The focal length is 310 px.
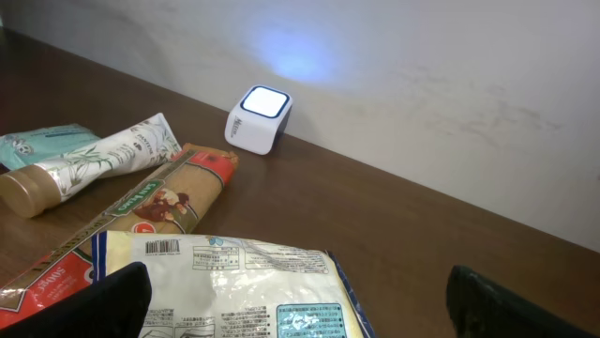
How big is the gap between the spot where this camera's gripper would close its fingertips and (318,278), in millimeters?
203

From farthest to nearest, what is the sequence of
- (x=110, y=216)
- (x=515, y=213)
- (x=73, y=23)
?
(x=73, y=23) > (x=515, y=213) > (x=110, y=216)

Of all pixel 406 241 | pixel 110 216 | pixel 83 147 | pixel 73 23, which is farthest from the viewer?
pixel 73 23

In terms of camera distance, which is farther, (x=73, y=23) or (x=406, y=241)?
(x=73, y=23)

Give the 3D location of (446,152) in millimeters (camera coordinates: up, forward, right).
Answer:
(29, 575, 283)

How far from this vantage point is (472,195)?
59.1 centimetres

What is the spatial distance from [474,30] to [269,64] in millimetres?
368

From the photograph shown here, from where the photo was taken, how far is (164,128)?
0.447 metres

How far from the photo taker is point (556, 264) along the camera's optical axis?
1.593ft

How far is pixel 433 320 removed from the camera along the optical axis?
32.2 cm

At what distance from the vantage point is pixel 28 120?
0.458 meters

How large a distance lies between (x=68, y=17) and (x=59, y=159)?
62.4 centimetres

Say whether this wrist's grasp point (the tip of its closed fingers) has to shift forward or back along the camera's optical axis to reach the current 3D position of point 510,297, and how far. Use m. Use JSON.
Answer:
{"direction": "back", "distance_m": 0.024}

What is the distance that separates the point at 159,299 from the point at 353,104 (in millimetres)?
484

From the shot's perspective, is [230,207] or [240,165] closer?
[230,207]

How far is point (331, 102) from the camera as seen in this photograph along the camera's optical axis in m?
0.609

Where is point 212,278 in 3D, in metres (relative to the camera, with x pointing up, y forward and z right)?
(-0.092, 0.252, -0.071)

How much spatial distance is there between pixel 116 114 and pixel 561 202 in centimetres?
82.1

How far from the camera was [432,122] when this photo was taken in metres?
0.562

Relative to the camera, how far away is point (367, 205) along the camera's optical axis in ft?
1.622

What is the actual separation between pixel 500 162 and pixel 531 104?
0.362ft

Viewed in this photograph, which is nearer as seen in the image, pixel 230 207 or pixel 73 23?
pixel 230 207

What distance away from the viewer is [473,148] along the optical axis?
55.7cm

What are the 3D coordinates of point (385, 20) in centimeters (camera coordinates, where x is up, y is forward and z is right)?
(25.4, 52.1, 15.2)

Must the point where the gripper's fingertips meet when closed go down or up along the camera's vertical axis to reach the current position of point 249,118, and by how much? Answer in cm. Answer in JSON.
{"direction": "up", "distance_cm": 12.0}

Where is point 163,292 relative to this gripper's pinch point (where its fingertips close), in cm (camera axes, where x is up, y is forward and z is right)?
(-5.8, 13.0, -9.9)

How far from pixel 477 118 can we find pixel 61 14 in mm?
966
